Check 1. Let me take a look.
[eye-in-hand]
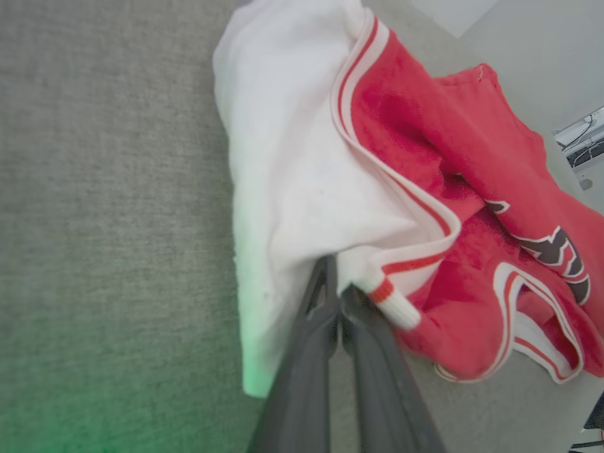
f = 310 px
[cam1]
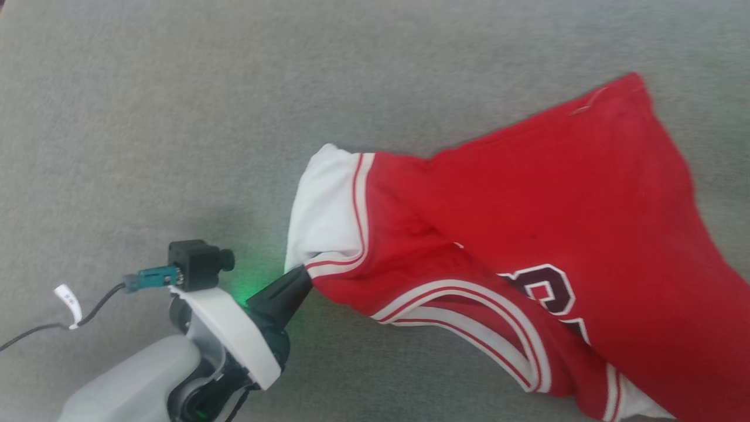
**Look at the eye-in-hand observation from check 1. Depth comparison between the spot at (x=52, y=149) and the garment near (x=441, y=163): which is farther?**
The garment near (x=441, y=163).

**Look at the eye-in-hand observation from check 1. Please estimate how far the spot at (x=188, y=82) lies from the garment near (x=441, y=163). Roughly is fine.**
5 inches.

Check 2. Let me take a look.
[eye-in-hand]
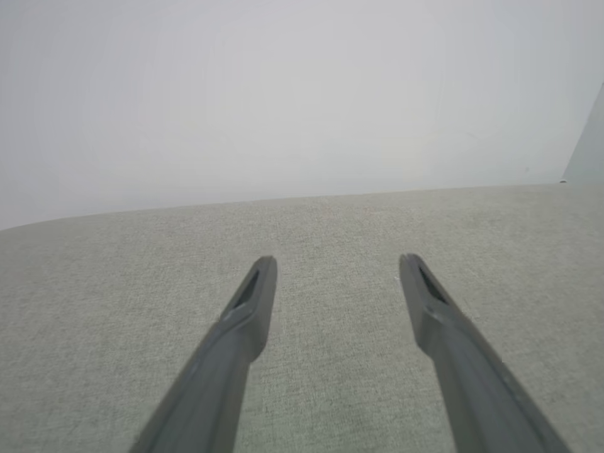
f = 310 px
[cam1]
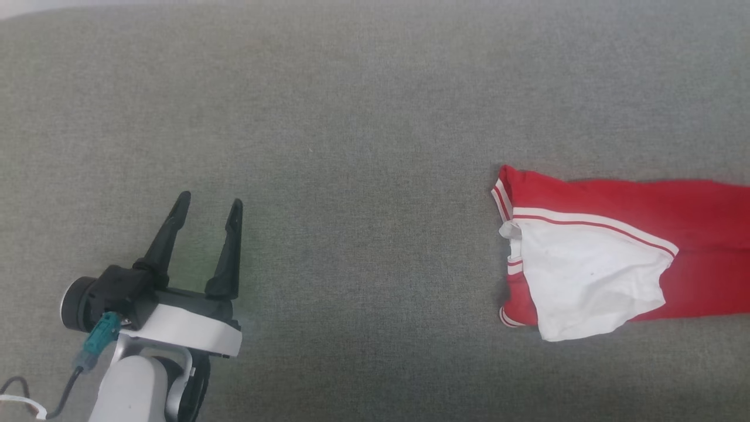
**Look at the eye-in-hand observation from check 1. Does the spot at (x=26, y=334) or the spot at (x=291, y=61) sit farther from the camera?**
The spot at (x=291, y=61).

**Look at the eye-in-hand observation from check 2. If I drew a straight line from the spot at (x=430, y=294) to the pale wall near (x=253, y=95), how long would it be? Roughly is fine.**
18 inches.

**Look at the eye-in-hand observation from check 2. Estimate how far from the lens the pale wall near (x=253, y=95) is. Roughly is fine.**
19 inches.

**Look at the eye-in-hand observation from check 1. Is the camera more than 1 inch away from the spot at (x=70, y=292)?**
Yes.

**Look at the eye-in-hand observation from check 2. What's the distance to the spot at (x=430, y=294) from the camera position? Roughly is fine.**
3 inches.

